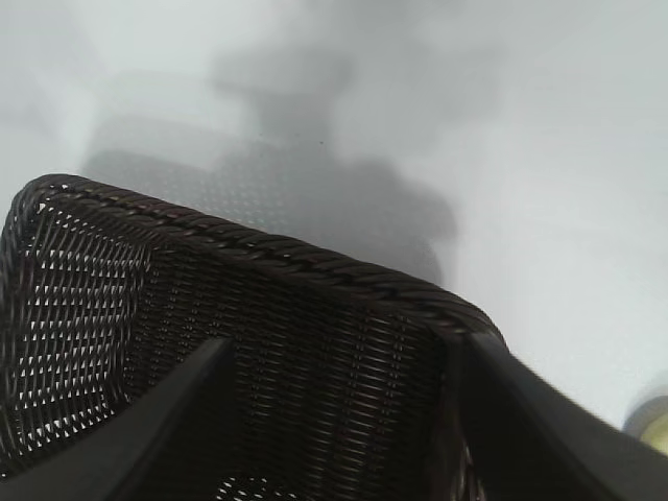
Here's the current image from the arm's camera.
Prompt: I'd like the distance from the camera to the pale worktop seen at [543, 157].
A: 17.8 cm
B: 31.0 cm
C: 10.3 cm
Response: B

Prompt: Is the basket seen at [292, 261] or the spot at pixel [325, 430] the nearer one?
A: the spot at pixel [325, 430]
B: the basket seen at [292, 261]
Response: B

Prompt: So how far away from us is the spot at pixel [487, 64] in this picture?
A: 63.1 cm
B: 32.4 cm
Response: B

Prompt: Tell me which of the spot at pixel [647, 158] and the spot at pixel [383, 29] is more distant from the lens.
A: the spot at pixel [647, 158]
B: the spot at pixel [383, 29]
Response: B

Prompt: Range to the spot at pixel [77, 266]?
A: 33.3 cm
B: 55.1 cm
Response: A

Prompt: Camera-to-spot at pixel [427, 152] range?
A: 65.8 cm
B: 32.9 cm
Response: B

